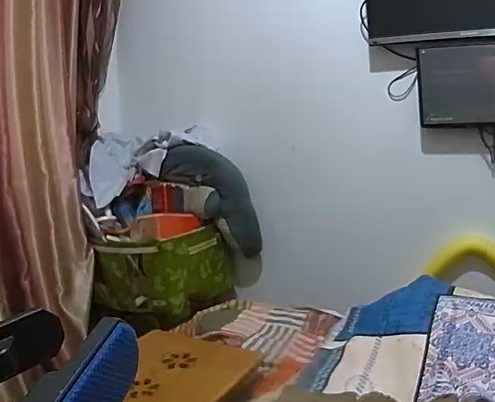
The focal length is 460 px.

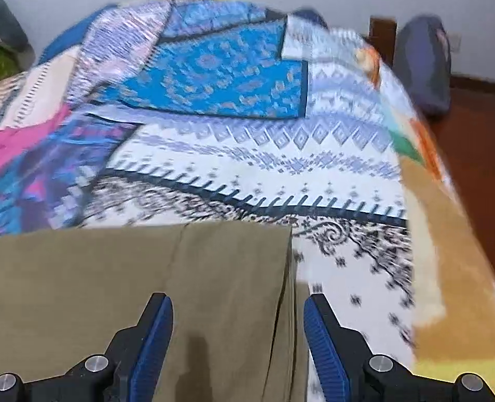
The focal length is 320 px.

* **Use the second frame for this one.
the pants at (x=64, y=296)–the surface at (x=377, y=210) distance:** 0.20 metres.
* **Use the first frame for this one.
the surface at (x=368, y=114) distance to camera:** 1.66 metres.
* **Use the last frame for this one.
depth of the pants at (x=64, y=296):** 0.15 metres.
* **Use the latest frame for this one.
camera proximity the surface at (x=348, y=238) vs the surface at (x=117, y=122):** The surface at (x=348, y=238).
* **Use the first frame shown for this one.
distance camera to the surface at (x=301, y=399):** 0.72 metres.
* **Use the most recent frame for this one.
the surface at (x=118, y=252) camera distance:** 0.17 metres.
